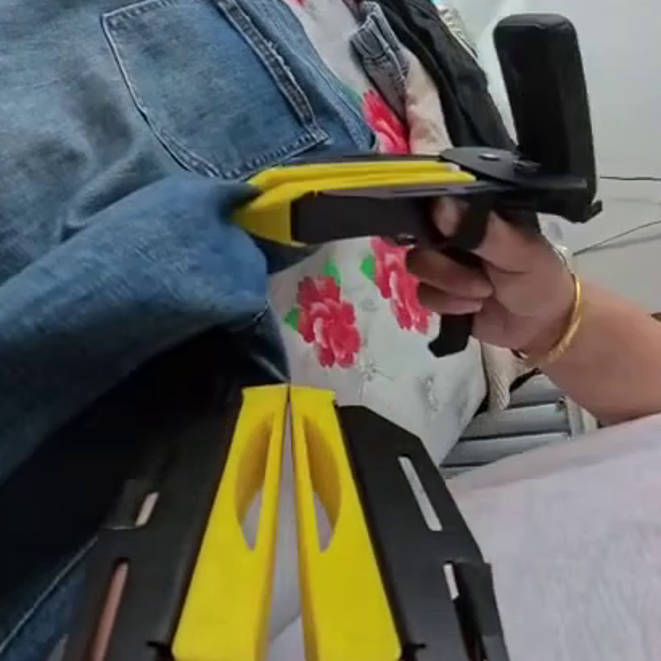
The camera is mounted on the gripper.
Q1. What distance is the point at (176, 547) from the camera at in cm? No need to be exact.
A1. 7

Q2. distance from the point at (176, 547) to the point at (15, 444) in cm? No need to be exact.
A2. 10

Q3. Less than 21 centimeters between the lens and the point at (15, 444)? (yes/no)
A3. Yes

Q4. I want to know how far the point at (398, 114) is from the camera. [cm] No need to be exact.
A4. 71

